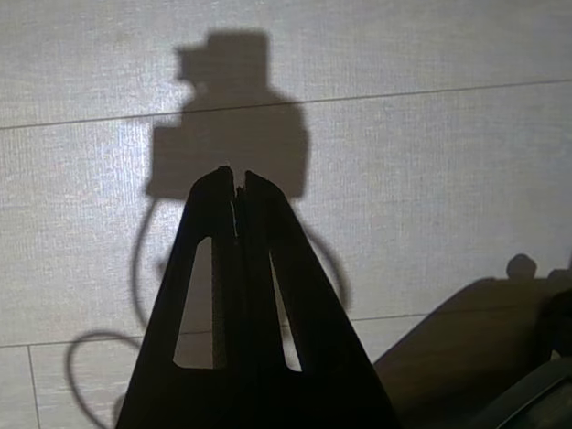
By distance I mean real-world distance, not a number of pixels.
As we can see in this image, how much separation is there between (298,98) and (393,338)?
0.237m

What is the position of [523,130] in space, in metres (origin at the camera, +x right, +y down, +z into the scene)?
(0.202, -0.074, 0.561)

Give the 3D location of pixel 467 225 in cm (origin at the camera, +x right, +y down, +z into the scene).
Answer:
(15.8, 1.0, 56.7)

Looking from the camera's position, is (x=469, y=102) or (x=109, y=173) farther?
(x=469, y=102)

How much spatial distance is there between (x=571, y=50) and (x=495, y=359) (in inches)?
11.09

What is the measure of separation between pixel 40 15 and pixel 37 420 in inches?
14.67

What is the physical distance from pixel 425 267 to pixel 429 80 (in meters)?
0.166

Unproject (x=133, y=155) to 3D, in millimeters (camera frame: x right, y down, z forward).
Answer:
(-135, -53, 510)

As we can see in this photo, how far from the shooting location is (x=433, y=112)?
1.792ft

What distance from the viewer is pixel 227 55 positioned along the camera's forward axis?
511 millimetres

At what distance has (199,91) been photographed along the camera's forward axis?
1.678ft

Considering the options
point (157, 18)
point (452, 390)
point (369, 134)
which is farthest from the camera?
point (452, 390)

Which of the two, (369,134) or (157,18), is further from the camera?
(369,134)

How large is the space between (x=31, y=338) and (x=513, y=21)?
0.510m

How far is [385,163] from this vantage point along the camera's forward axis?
21.52 inches

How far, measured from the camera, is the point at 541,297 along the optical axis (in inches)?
23.13

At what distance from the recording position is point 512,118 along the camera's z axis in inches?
21.96

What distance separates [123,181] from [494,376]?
388 mm

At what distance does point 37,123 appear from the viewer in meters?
0.493

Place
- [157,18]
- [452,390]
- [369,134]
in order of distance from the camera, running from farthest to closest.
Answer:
[452,390] > [369,134] > [157,18]

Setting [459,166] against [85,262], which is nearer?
[85,262]

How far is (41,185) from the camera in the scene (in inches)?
19.75

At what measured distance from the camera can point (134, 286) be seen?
52.8cm
